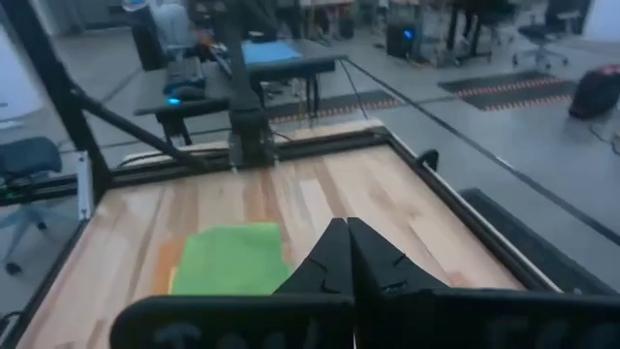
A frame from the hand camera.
Let me know whether pixel (118, 72) is farther from the camera than 180 centimetres.

Yes.

Would pixel (570, 155) be farther from the viewpoint than pixel (591, 52)?

No.

Which is closest to the camera between pixel (539, 23) and pixel (17, 124)?

Pixel (17, 124).

Does pixel (102, 253) fall at a range of less than 87 centimetres from the camera?

Yes.

How far into the scene is pixel (416, 120), counting from the camera? (in cm) Spell it out.

Three hundred eleven centimetres.

